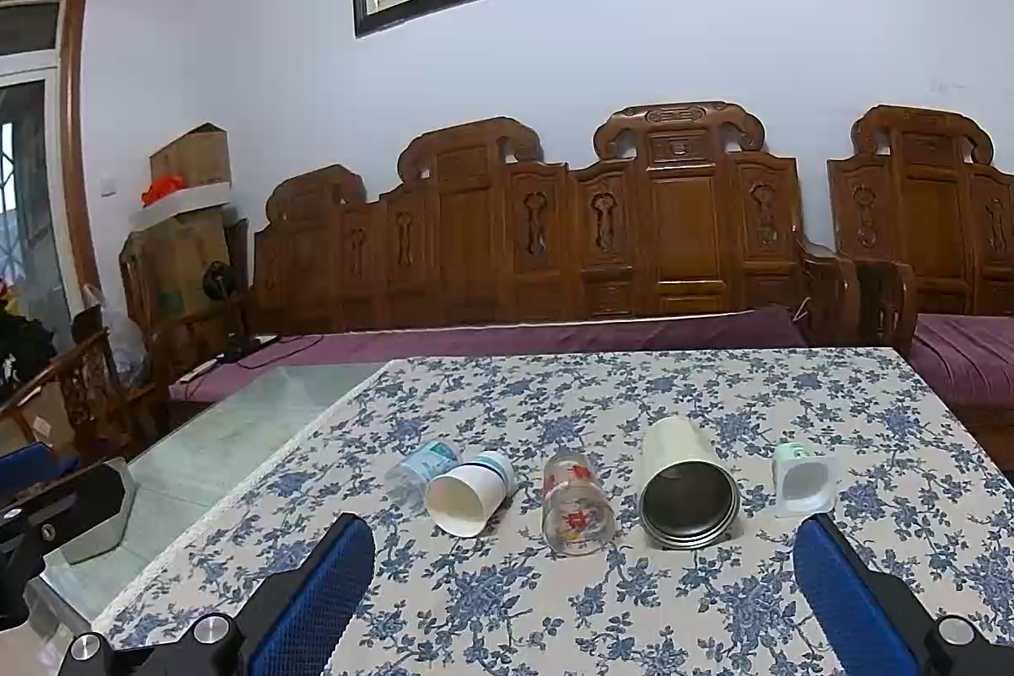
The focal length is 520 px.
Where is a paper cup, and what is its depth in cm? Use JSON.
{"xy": [467, 494], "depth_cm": 48.2}
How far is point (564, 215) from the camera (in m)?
1.578
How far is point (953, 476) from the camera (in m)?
0.473
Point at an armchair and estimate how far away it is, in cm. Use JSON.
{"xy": [1010, 335], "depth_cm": 105.1}
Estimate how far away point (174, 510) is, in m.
0.557
